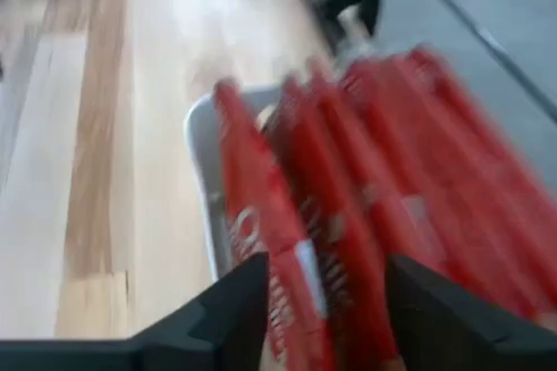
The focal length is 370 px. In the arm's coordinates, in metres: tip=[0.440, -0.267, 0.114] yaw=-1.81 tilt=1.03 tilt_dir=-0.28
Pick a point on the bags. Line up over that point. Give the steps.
Bags: at (301, 272)
Where the gripper would land: (300, 368)
Gap right in the image ≈ -0.009 m
Gap up in the image ≈ -0.004 m
Image right, in the arm's axes = (cos(yaw), sin(yaw)) = (cos(-1.81), sin(-1.81)) = (-0.237, -0.972)
Image up, in the arm's axes = (-sin(yaw), cos(yaw)) = (0.972, -0.237)
Move = gap right × image right + gap up × image up = -0.009 × (-0.237, -0.972) + (-0.004) × (0.972, -0.237) = (-0.002, 0.010) m
Target = tip + move = (0.440, -0.267) + (-0.002, 0.010) = (0.438, -0.257) m
Length of the move = √((-0.002)² + 0.010²) = 0.010 m
Lined up already (within 0.02 m)? 0.010 < 0.02, so yes
